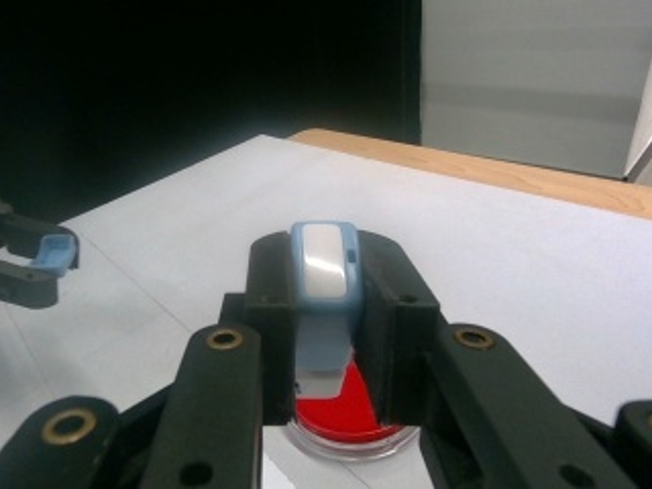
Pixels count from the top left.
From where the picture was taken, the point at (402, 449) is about 219 mm away.
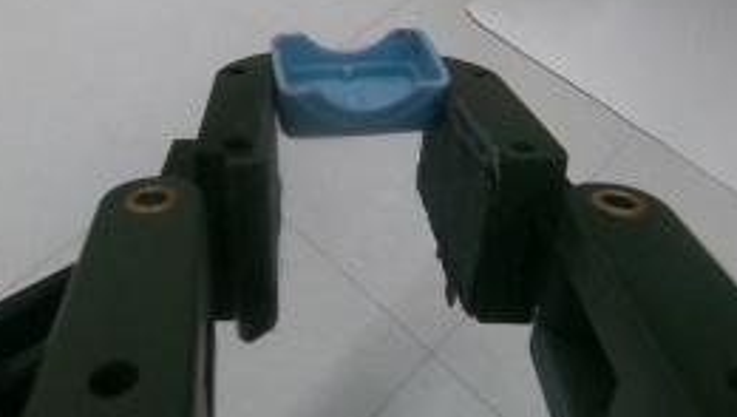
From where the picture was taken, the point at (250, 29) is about 216 mm away.
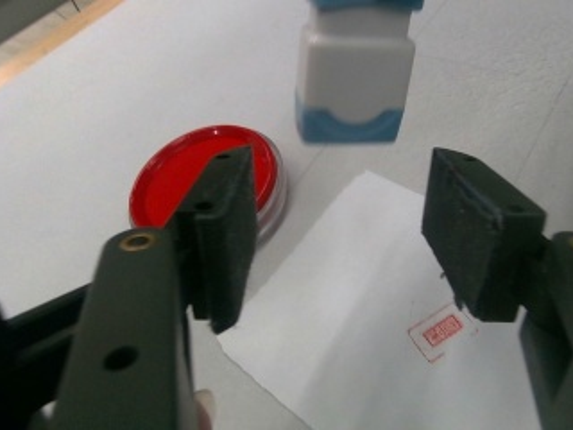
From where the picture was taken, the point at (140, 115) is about 268 mm away.
